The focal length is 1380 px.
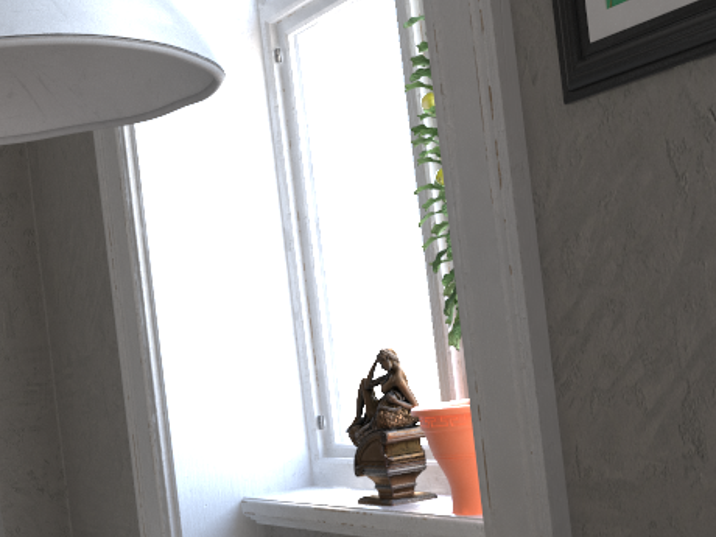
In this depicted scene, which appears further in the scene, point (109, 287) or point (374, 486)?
point (109, 287)

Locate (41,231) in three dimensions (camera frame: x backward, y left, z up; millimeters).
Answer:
(-4127, 938, 108)

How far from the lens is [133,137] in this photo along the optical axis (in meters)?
3.39

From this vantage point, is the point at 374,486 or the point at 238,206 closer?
the point at 374,486

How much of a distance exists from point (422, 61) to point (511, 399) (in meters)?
0.88

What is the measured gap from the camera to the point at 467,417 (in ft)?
8.22

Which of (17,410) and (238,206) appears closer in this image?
(238,206)

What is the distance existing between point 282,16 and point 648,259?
74.5 inches

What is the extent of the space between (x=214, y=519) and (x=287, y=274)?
0.64 m

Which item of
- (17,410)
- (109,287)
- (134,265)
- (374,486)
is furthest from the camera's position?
(17,410)

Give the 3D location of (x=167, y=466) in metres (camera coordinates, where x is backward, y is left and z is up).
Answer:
(-3.34, 0.46, -0.48)

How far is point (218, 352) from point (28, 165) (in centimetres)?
111

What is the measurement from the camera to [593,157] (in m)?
1.87

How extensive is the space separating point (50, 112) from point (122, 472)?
2561mm

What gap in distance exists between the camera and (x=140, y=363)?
340 centimetres

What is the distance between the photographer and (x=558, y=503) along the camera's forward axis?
77.4 inches

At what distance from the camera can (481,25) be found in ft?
6.65

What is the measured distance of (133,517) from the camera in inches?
143

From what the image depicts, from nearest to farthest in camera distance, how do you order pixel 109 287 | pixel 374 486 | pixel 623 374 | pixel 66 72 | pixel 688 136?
1. pixel 66 72
2. pixel 688 136
3. pixel 623 374
4. pixel 374 486
5. pixel 109 287

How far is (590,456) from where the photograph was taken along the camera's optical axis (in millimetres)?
1921

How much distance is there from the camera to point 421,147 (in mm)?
2943

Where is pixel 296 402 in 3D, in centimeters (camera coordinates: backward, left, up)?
(-350, 16, -34)

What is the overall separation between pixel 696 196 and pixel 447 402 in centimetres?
111
